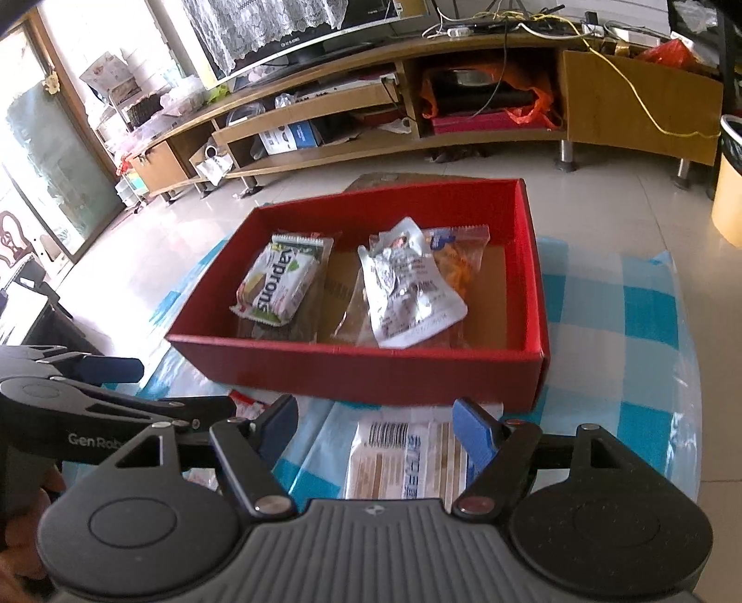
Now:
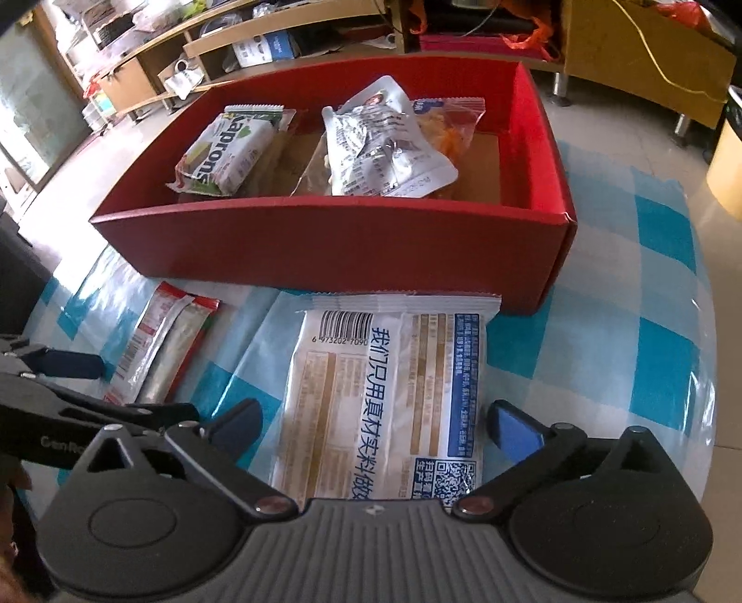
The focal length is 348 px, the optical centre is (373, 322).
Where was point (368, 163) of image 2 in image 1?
[398, 302]
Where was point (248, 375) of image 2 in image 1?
[313, 468]
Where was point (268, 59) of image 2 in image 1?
[293, 147]
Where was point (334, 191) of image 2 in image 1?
[373, 324]
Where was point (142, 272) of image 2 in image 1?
[211, 379]
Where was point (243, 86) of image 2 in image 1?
[284, 212]
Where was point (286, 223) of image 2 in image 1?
[341, 363]
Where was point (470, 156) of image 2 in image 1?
[480, 277]
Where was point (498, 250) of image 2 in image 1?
[495, 378]
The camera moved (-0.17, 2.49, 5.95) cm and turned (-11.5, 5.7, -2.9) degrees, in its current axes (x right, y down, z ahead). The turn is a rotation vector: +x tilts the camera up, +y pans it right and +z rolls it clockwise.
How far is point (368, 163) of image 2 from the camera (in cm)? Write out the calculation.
In image 1: (398, 302)
Lens distortion: too large to triangulate
Depth ≈ 16.9 cm
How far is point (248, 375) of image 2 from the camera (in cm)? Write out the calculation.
In image 1: (313, 468)
Lens distortion: too large to triangulate
Depth ≈ 17.7 cm
